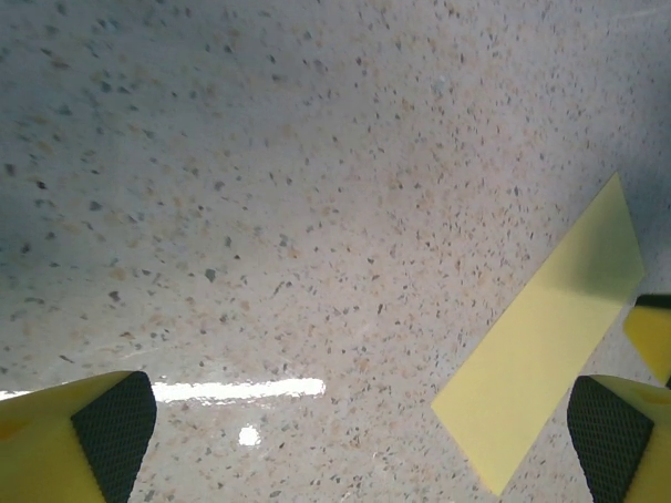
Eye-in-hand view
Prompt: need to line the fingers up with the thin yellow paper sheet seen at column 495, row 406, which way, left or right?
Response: right

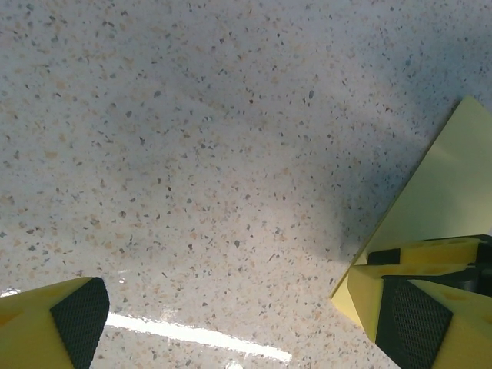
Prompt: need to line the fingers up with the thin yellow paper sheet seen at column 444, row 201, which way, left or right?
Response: right

